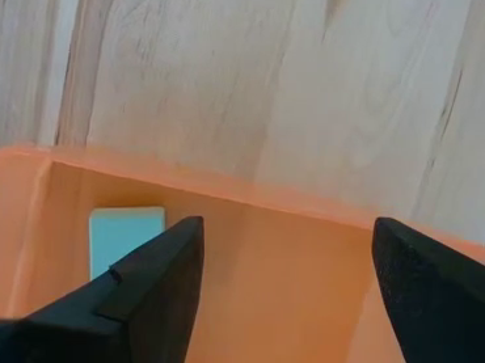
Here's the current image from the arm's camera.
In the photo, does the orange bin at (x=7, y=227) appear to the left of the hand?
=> Yep
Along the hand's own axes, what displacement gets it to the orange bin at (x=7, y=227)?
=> 11.6 centimeters left, then 3.0 centimeters down, then 6.2 centimeters forward
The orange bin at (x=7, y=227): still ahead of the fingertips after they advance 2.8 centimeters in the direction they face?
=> Yep
